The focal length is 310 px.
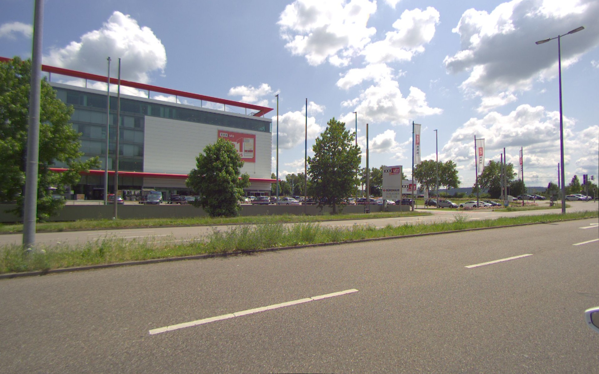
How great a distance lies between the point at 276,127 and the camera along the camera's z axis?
1463 inches

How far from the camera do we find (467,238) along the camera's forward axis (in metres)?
10.1

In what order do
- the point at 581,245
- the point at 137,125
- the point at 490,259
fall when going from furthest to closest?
the point at 137,125, the point at 581,245, the point at 490,259

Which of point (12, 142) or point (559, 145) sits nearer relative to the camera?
point (12, 142)

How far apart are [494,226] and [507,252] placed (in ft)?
21.7

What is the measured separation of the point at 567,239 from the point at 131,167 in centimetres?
8165

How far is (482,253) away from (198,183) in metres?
22.7

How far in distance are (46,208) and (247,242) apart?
2135 centimetres

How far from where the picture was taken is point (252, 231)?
7.89 metres

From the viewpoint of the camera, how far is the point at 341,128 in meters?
33.3

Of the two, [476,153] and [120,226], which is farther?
[476,153]

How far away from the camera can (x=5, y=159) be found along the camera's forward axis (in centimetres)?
1800

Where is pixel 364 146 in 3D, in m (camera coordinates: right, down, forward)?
(7.09, -4.69, 34.71)

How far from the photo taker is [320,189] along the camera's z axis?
3254 centimetres

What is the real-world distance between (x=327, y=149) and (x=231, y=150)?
34.1 ft

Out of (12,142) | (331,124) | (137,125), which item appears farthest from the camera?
(137,125)

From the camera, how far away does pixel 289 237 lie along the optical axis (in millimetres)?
8822

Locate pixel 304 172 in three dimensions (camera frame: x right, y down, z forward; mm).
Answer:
(318, -1659, 30822)

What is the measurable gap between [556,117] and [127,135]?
264ft

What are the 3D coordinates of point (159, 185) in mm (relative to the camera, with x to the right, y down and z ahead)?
(-36051, -965, 77744)

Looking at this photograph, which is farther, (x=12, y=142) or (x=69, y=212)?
(x=69, y=212)

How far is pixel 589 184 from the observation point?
71.1m

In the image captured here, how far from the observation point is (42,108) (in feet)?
65.9
